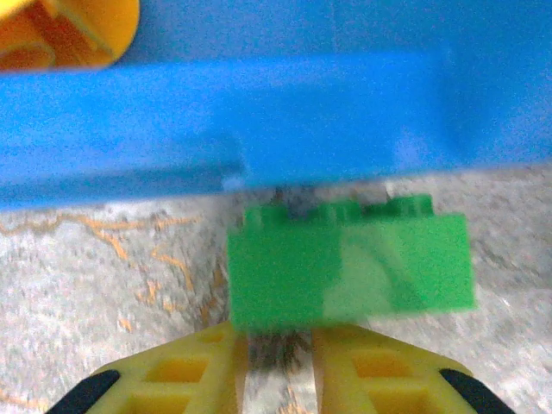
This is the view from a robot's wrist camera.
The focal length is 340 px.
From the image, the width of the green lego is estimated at 22 millimetres.
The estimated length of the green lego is 45 millimetres.
